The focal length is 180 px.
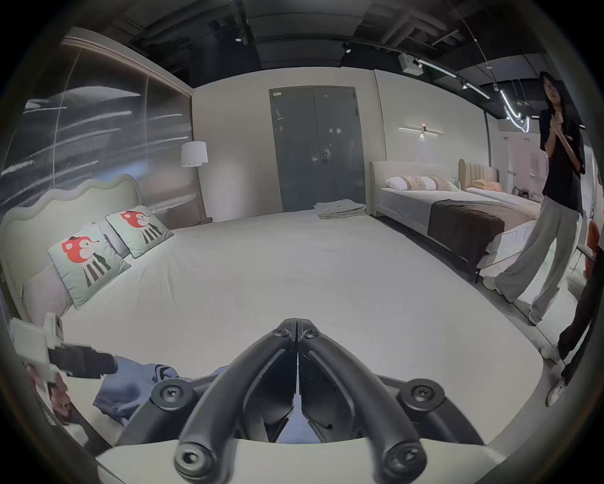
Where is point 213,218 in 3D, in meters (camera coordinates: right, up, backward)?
(-1.542, 0.425, -2.858)

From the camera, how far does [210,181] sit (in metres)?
2.631

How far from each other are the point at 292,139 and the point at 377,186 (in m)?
1.550

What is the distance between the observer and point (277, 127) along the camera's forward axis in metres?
2.439

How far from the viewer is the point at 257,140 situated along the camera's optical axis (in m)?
2.486

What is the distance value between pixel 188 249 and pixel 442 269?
1.092 metres

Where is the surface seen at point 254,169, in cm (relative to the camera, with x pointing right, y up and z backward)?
(-77.2, 117.8, -264.7)

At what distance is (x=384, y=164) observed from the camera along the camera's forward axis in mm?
2557

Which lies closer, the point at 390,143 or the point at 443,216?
the point at 443,216

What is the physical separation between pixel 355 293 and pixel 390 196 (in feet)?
7.656

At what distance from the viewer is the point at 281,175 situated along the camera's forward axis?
2.723m

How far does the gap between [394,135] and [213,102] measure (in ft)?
10.425

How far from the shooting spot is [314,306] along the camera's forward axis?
38.9 cm

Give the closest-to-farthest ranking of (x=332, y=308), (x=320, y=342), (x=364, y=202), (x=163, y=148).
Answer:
(x=320, y=342) < (x=332, y=308) < (x=163, y=148) < (x=364, y=202)

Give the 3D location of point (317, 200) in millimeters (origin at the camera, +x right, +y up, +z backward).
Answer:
(257, 700, -2916)

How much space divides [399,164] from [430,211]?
1524 mm

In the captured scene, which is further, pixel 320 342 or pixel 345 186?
pixel 345 186

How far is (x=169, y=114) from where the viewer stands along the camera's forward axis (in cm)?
159.8

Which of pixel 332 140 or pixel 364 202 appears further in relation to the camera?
pixel 364 202

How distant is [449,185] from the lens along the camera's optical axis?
2.303 meters

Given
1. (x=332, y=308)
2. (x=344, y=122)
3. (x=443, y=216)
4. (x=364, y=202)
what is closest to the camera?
(x=332, y=308)

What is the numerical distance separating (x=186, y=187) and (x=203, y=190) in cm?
48.0

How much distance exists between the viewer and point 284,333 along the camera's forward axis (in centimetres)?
8.6
